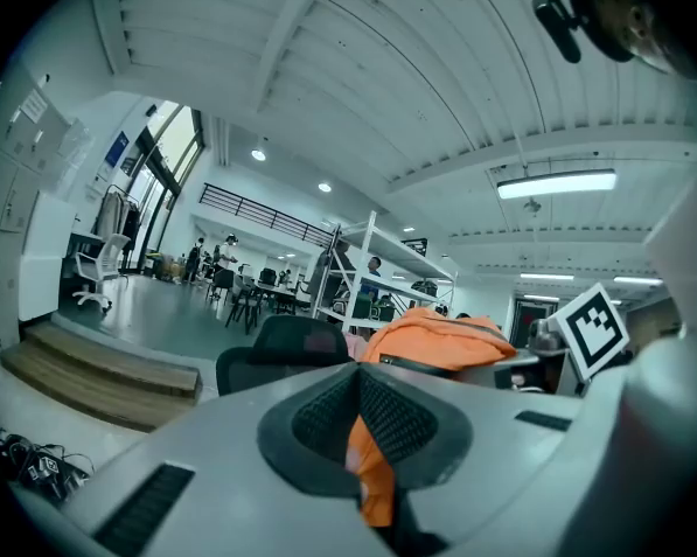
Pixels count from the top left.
Is the bag @ (439, 335) out past 0.44 metres from the camera? Yes or no? -> No
What's the distance from my viewpoint to the surface at (314, 141)? (Unit: meters) -> About 1.62 metres
Does the camera see the surface at (494, 256) at a greater distance than the surface at (369, 116)? Yes or no? -> Yes
Guess how far the surface at (375, 277) is from the lens. (Unit: meters) -> About 1.51 metres
